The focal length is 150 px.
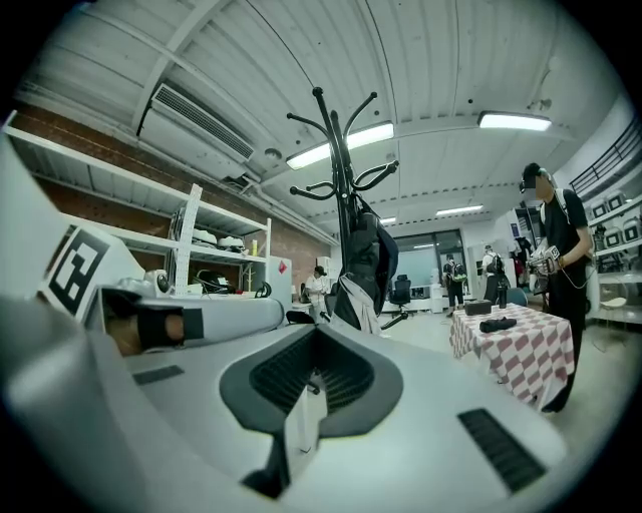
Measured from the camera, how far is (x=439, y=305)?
3478 mm

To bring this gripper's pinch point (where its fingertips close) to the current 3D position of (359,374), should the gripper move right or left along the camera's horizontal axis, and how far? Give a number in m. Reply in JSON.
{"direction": "right", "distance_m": 0.027}

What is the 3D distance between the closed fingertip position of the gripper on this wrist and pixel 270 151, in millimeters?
1806

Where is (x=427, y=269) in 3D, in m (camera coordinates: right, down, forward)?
(3.155, 0.475, 3.884)

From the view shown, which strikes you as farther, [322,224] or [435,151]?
[322,224]

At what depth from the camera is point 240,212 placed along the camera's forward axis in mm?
2324

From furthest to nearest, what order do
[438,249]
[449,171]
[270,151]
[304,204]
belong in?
1. [438,249]
2. [304,204]
3. [449,171]
4. [270,151]

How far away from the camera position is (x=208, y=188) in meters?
1.79

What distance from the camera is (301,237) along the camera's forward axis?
3754 millimetres

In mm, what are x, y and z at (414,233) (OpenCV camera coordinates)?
(2817, -565, 4067)

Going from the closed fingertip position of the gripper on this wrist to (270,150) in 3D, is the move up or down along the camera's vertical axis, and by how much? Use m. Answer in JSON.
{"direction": "up", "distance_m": 1.144}

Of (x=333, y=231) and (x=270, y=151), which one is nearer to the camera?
(x=270, y=151)

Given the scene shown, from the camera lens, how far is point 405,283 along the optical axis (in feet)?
12.58

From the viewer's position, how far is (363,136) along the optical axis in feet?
4.14

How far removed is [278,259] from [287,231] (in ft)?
4.36

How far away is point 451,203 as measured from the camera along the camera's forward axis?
2.73m

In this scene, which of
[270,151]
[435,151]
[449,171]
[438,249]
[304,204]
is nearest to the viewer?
[270,151]

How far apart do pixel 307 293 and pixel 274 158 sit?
2.30 metres

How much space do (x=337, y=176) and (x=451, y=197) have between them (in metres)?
3.64

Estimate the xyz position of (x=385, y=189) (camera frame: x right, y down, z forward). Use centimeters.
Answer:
(130.1, -125.5, 274.5)

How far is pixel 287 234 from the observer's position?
3294mm

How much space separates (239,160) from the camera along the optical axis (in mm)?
1622

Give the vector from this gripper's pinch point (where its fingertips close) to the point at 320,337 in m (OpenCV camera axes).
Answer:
(0.007, 0.005, -0.010)

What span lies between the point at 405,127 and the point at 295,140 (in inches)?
53.69

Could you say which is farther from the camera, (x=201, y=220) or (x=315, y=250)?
(x=315, y=250)

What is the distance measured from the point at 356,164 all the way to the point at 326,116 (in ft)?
7.26

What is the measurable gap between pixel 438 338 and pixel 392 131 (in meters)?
3.10
